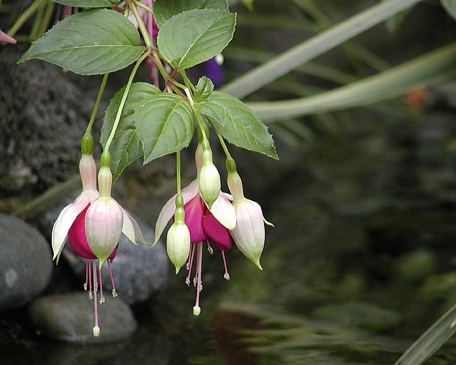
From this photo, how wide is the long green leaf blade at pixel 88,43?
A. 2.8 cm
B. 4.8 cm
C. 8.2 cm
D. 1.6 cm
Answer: A
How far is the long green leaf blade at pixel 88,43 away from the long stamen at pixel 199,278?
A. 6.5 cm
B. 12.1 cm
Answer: B
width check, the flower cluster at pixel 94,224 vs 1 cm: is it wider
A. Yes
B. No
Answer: A
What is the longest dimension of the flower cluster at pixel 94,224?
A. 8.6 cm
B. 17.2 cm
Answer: A
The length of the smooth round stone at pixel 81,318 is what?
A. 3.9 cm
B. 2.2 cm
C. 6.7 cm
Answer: C
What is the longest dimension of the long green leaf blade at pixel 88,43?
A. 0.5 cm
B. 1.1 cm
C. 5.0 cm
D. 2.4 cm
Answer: C
